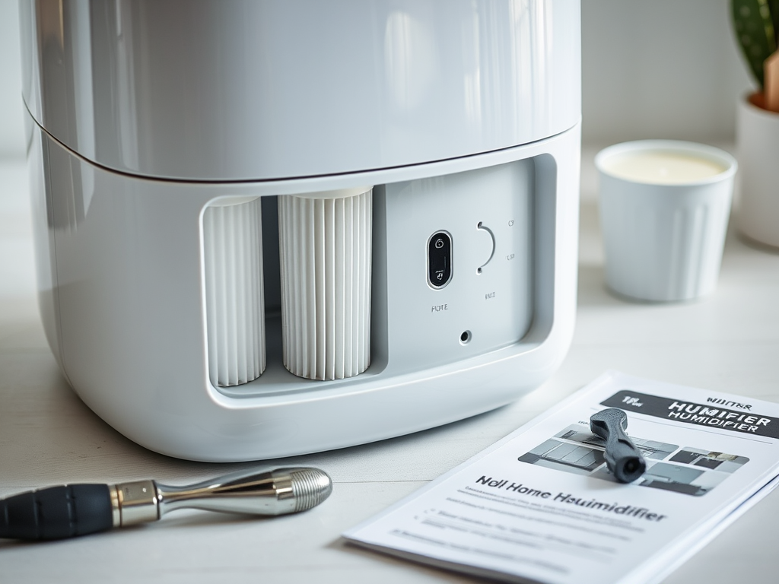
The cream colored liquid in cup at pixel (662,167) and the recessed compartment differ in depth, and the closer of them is the recessed compartment.
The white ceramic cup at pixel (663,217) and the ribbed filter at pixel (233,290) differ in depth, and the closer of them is the ribbed filter.
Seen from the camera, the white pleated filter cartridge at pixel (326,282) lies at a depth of 72 cm.
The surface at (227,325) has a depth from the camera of 72 cm.
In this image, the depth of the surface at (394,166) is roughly 70 cm.
